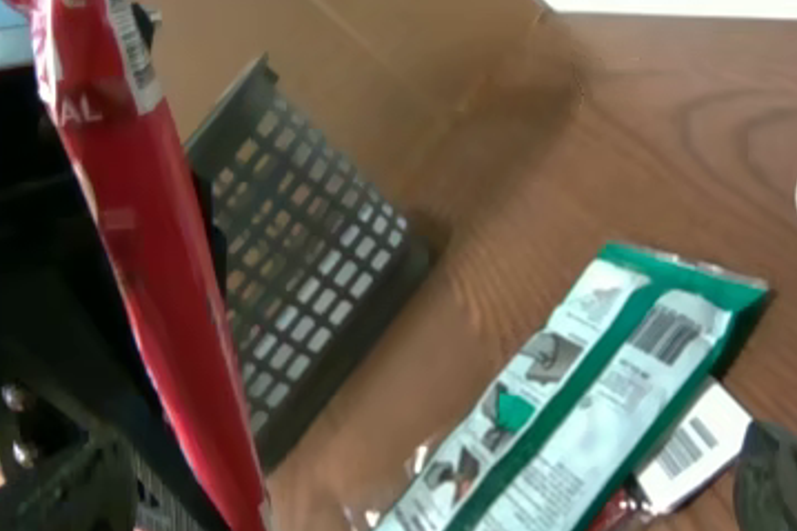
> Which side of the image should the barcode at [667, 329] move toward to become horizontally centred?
left
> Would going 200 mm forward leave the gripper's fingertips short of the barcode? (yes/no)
yes
